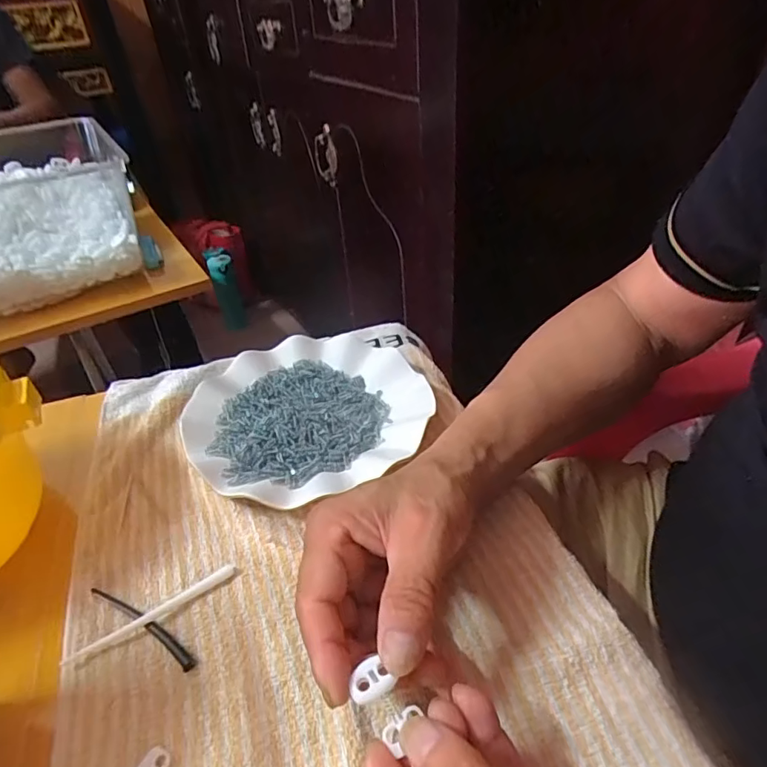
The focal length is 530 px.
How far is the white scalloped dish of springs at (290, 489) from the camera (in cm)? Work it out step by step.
Edges: (189, 458), (424, 376)
Physical size parallel to the image plane ≈ 19.8 cm
Size in the image = √((424 - 189)² + (458 - 376)²) = 249 px
Depth = focal length × physical size / size in the image = 530 × 19.8 / 249 = 42.1 cm
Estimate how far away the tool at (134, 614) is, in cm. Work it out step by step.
Edges: (97, 588), (193, 669)
Physical size parallel to the image plane ≈ 7.1 cm
Size in the image = √((193 - 97)² + (669 - 588)²) = 126 px
Depth = focal length × physical size / size in the image = 530 × 7.1 / 126 = 29.9 cm
